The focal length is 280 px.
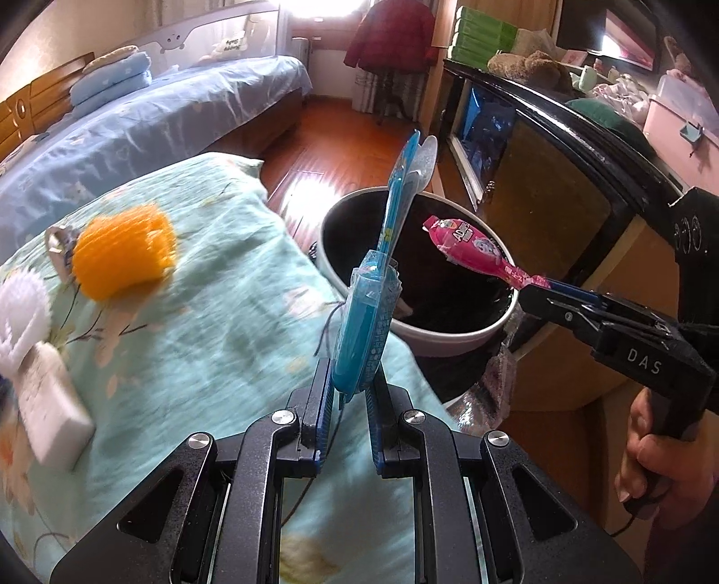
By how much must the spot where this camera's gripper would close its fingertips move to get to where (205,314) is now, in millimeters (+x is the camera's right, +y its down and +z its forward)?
(-87, -23, 26)

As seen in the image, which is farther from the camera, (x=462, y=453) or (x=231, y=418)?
(x=231, y=418)

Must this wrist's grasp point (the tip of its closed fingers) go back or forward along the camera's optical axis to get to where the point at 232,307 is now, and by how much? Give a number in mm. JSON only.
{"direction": "forward", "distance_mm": 30}

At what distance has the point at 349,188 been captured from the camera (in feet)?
3.795

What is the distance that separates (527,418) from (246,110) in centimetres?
140.1

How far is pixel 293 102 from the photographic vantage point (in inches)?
51.41

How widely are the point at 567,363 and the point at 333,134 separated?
1725 mm

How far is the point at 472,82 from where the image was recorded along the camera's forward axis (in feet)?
2.380

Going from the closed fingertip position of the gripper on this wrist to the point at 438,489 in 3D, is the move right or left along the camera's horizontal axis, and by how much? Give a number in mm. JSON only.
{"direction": "right", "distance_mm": 22}

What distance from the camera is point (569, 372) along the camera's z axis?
40.1 cm

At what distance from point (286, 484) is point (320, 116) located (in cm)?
221.9

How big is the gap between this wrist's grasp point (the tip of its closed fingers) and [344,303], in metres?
0.061

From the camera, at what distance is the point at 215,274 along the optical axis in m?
0.175

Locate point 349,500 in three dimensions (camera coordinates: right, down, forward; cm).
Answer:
(0.1, 9.2, 10.0)

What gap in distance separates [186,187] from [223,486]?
10.95 inches

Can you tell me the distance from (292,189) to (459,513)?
3.936 feet

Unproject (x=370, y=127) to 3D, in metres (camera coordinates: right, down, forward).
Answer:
(0.177, -1.192, 1.720)

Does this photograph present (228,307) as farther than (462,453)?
Yes

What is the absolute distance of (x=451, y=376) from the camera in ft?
0.704

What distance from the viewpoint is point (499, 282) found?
25.9 centimetres

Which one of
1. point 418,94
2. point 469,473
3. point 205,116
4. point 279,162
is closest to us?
point 469,473

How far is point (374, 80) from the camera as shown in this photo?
68.11 inches

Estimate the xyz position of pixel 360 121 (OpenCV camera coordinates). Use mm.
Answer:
(105, -1288, 1780)

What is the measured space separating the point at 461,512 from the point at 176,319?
174mm

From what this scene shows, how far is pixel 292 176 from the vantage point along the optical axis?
1172 mm

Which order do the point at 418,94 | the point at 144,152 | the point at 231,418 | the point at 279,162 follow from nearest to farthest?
1. the point at 231,418
2. the point at 144,152
3. the point at 279,162
4. the point at 418,94

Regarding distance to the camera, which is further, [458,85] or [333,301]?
[458,85]
